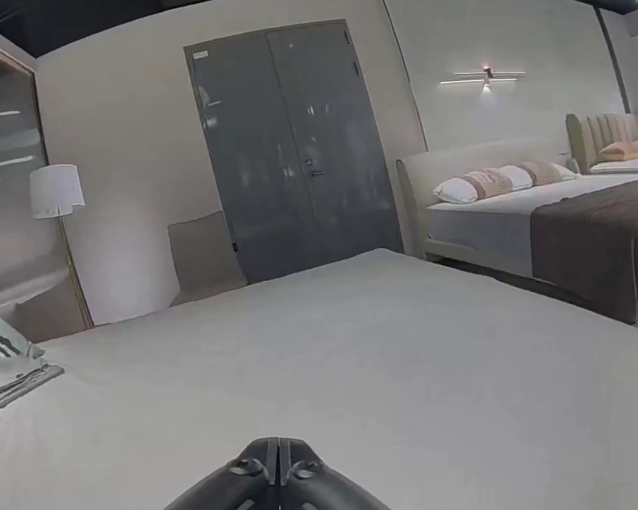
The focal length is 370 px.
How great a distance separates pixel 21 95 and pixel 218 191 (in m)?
1.942

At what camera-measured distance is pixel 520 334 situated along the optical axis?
0.561 meters

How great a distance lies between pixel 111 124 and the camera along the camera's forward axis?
8.654 ft

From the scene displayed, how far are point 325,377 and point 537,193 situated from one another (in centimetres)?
239.8

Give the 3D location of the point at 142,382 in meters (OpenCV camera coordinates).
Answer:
(-0.378, 0.272, 0.700)

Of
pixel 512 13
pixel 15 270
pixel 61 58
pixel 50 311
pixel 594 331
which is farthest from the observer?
pixel 512 13

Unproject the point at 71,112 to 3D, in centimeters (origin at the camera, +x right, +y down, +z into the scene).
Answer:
(-207.3, -126.7, 254.3)

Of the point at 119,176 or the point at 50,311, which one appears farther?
the point at 119,176

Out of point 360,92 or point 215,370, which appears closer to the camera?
point 215,370

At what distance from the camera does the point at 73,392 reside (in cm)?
70.1

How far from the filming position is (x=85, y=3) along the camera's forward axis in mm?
2427

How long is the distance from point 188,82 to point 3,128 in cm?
152.3

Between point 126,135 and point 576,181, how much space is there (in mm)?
3765

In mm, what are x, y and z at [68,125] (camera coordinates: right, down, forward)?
(-2097, -1151, 2548)

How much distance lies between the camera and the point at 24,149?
218.6 centimetres

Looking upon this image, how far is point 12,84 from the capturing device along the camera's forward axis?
2.044 metres

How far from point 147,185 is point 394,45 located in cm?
254.1

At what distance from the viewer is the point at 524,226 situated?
1.824 metres

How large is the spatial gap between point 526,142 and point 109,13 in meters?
4.109

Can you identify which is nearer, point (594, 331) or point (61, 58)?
point (594, 331)

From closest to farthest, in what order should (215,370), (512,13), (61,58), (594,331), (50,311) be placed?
(594,331)
(215,370)
(50,311)
(61,58)
(512,13)

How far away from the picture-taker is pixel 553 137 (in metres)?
3.523

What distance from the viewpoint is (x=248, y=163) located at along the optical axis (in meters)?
2.930
